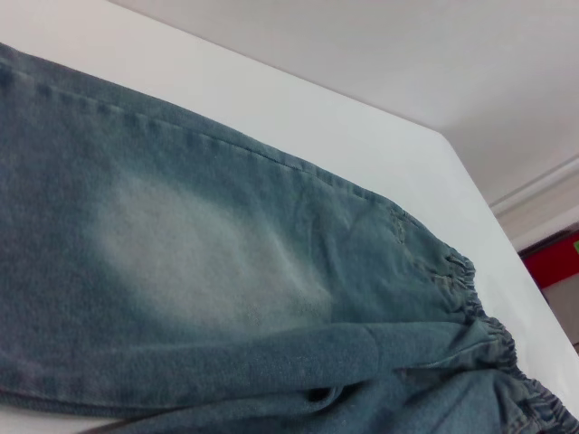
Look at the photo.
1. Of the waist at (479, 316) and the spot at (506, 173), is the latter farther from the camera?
yes
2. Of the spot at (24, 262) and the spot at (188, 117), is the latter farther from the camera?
yes
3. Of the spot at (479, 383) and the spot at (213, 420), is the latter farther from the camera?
no
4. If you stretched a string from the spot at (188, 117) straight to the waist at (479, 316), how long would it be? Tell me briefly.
Going straight from the spot at (188, 117) to the waist at (479, 316) covers 31.4 cm.
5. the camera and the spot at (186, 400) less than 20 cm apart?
no
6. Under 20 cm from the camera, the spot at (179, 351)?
no
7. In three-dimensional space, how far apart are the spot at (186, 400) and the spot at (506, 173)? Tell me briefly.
The distance of the spot at (186, 400) from the spot at (506, 173) is about 90.6 cm.
